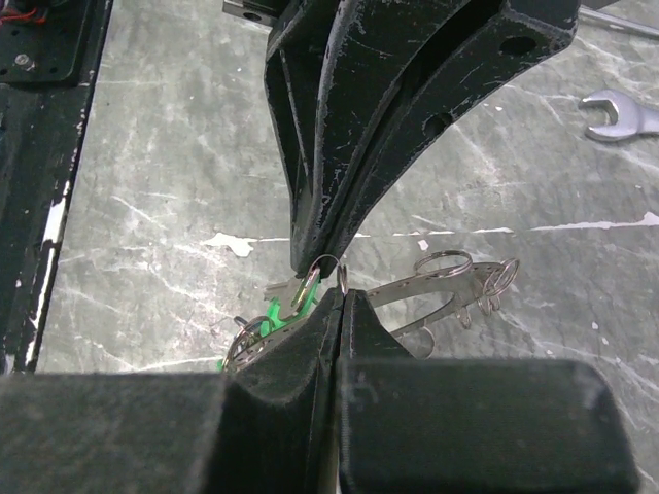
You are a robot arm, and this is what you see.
the wrench left/right from fingers: right by 20.7 cm
